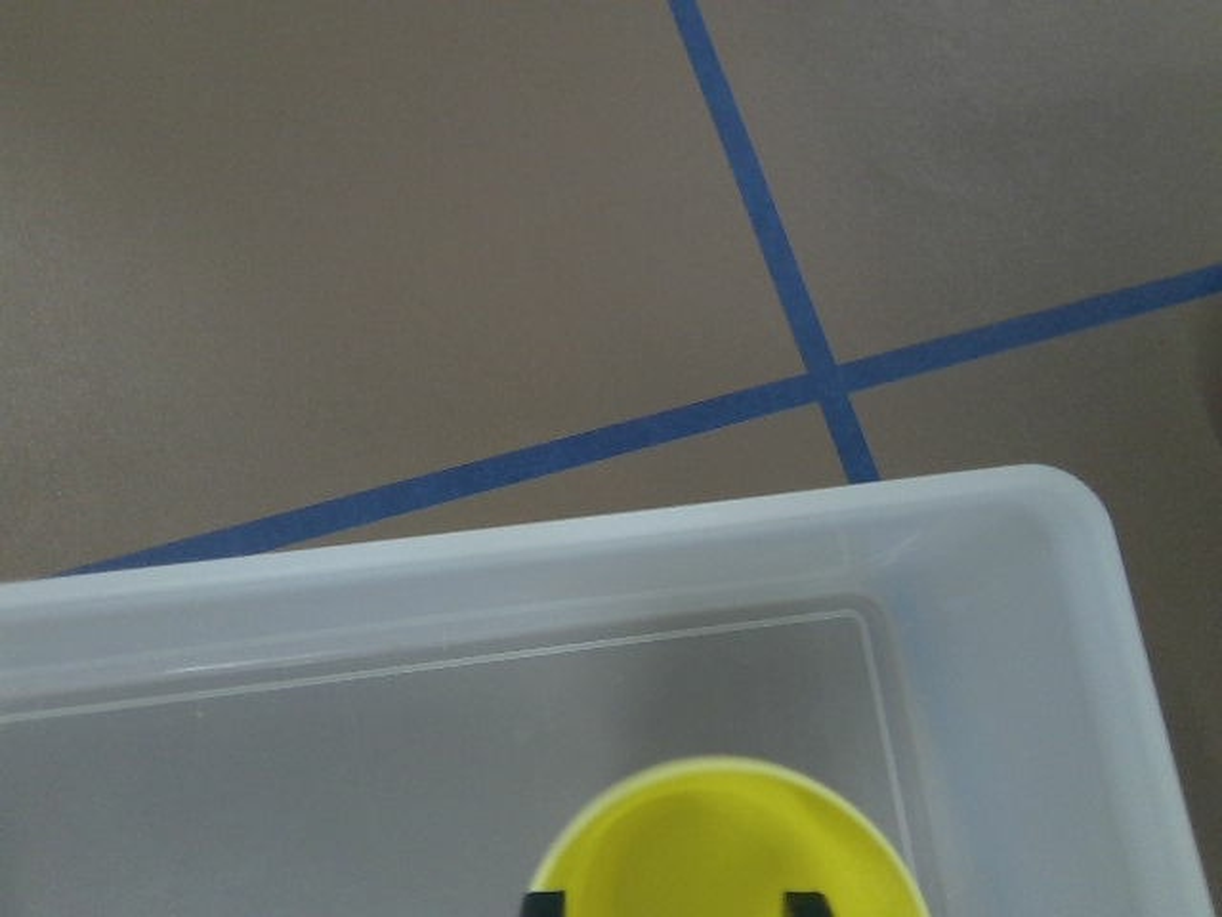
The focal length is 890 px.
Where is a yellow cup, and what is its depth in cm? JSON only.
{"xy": [697, 835], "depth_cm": 23.4}
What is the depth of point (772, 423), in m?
0.276
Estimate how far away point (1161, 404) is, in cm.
28.4
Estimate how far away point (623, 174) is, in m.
0.298
